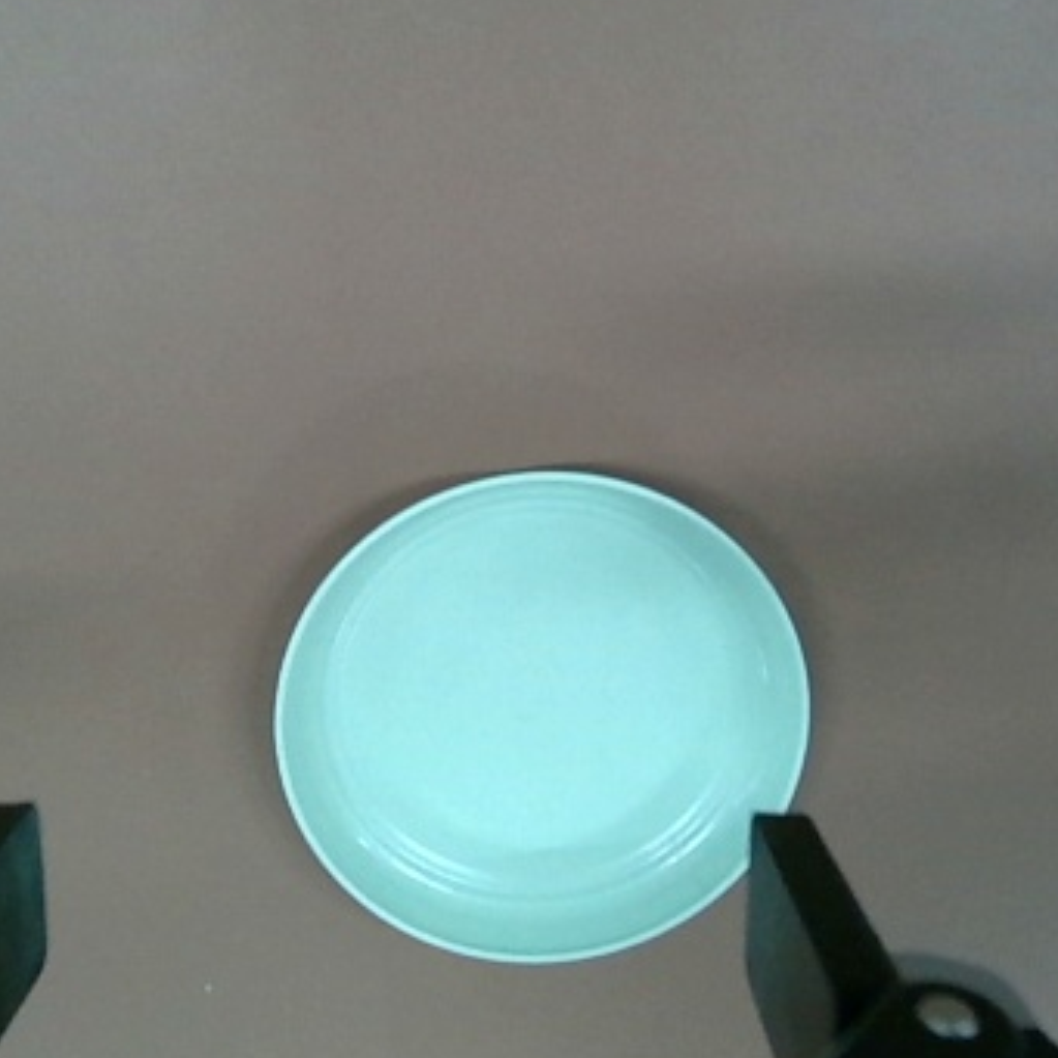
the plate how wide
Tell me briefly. The plate has a width of 19.6 cm.
